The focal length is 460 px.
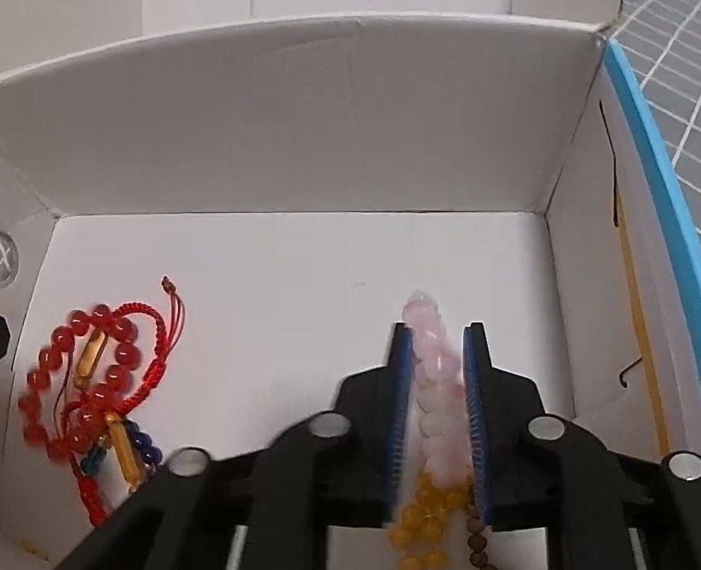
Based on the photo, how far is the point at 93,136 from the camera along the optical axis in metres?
0.206

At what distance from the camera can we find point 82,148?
214 millimetres

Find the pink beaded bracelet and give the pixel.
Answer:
(436, 375)

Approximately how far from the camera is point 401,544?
17.3cm

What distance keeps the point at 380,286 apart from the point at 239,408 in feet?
0.304

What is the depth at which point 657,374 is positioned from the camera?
0.105m

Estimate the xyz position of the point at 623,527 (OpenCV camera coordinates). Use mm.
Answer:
(36, 36, 50)

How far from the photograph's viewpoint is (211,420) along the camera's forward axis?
0.688ft

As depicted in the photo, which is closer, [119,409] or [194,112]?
[194,112]

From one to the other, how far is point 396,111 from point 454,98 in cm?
2.5

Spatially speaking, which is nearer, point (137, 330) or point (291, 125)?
point (291, 125)

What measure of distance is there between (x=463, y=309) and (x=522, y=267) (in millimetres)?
38

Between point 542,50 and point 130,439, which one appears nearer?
point 542,50

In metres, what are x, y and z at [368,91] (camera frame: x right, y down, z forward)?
(0.005, -0.077, 0.172)

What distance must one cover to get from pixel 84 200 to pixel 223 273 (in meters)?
0.117

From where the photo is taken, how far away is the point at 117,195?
251 mm

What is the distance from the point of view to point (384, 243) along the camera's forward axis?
0.238 metres

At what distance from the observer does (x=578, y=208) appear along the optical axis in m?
0.176
